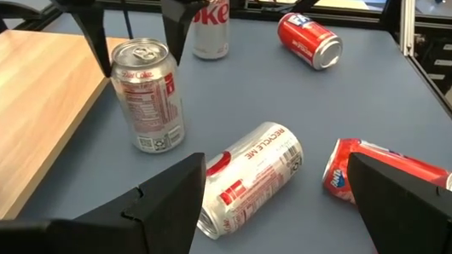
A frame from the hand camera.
Measuring horizontal pixel position from the image's left edge, is the slim can seen at 414,166 farther from that edge than the silver-and-red can seen at 253,168?
(1) no (2) yes
2
Is pulling the slim can seen at 414,166 to the left in the photo a way to move it away from the silver-red can seen at 306,37?
(1) yes (2) no
2
Suppose the silver-and-red can seen at 253,168 and the silver-red can seen at 306,37 were shifted, keeping their distances from the camera, so it looked straight through both. Which would be at the back, the silver-red can seen at 306,37 or the silver-and-red can seen at 253,168?
(1) the silver-and-red can (2) the silver-red can
2
To slide the silver-red can seen at 306,37 away from the centre of the photo, which side of it should you push on, left or right?
(1) left (2) right
1
If the screen darkens row by row starting at the top, which of the silver-red can seen at 306,37 or the silver-and-red can seen at 253,168 goes dark first?
(1) the silver-and-red can (2) the silver-red can
2
